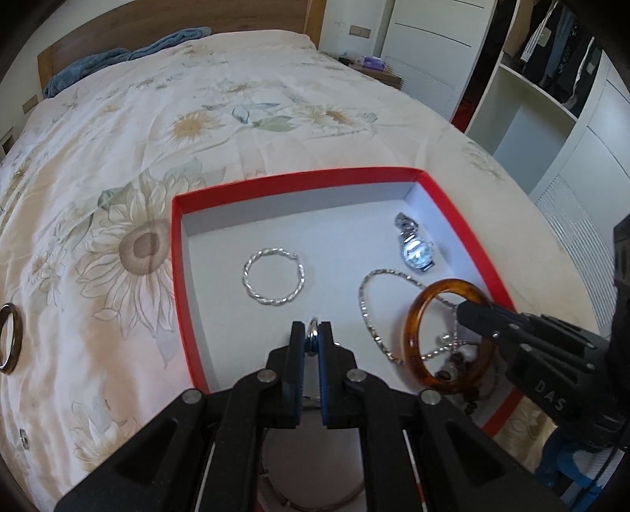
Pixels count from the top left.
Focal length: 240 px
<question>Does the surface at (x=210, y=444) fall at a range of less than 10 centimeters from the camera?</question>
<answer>yes</answer>
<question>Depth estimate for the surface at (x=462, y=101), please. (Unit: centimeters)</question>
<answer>around 92.0 centimeters</answer>
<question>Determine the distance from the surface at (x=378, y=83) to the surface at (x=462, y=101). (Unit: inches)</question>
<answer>around 34.0 inches</answer>
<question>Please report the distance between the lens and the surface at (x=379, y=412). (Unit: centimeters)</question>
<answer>around 5.8 centimeters</answer>
